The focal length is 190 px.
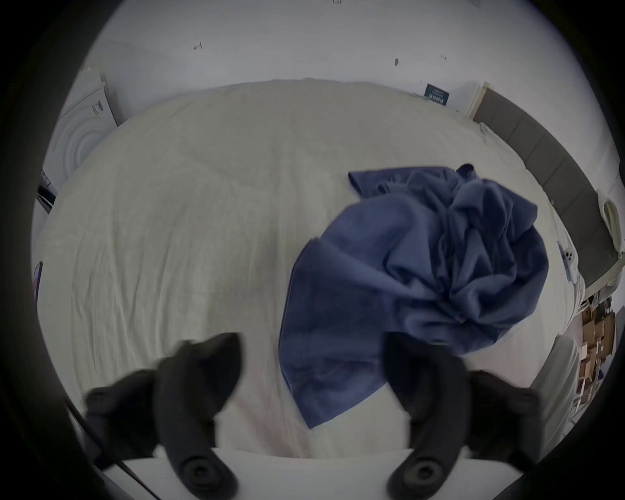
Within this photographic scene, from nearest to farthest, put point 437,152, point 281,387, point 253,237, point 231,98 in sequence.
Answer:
point 281,387
point 253,237
point 437,152
point 231,98

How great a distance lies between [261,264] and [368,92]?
2.457ft

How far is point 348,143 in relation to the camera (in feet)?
0.839

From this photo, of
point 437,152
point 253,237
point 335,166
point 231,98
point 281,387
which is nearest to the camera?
point 281,387

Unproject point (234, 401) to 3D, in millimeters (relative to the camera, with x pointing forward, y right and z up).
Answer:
(99, -58, -113)

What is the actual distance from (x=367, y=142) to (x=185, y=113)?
0.497m

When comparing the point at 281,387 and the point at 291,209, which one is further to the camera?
the point at 291,209

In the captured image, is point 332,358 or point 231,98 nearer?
point 332,358

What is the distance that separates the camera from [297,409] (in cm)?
10.2

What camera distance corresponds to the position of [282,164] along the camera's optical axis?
0.217m

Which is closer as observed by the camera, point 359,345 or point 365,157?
point 359,345

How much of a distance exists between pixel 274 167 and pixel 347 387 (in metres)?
0.240

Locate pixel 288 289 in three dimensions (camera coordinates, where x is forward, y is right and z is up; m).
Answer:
(0.143, -0.019, -0.031)

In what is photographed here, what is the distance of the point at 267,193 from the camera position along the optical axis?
19.1 cm

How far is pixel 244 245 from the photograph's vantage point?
0.520ft

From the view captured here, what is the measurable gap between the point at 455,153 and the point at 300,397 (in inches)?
20.64

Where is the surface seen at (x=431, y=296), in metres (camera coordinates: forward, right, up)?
(0.133, 0.101, -0.039)

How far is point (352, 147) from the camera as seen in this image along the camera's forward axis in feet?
0.821

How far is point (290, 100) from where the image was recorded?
366 millimetres

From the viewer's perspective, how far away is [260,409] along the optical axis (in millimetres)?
98

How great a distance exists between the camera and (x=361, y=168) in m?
0.225

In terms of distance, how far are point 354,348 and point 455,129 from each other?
762 mm

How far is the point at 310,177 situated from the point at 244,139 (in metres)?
0.142
